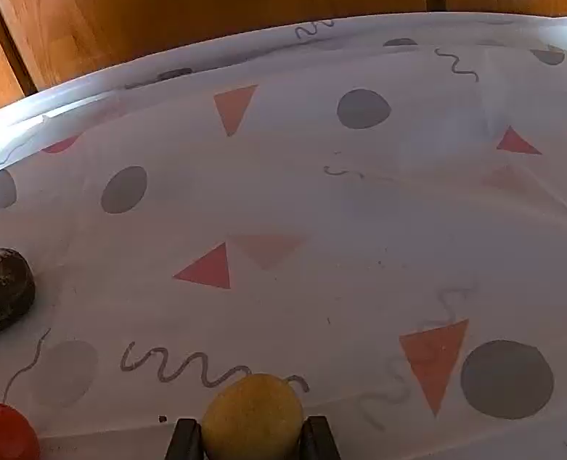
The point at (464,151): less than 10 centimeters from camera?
No.

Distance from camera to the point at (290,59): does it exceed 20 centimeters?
Yes.

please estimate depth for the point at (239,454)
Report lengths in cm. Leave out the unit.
10.1

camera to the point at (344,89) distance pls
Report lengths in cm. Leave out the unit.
25.0

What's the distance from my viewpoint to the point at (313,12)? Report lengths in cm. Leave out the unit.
36.6

